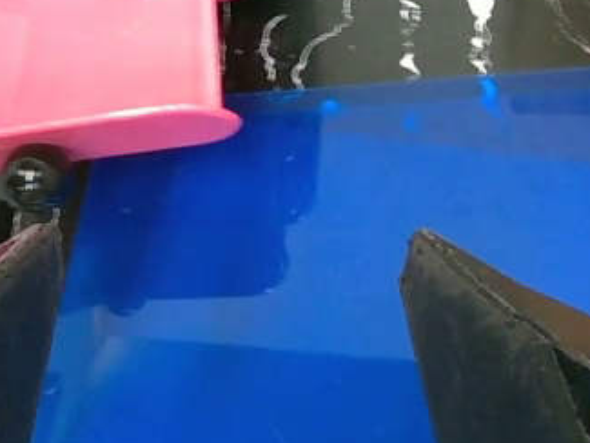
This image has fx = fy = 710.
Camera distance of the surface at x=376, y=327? 30.8 cm
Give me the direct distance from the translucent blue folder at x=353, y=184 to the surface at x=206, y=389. 11.5 cm
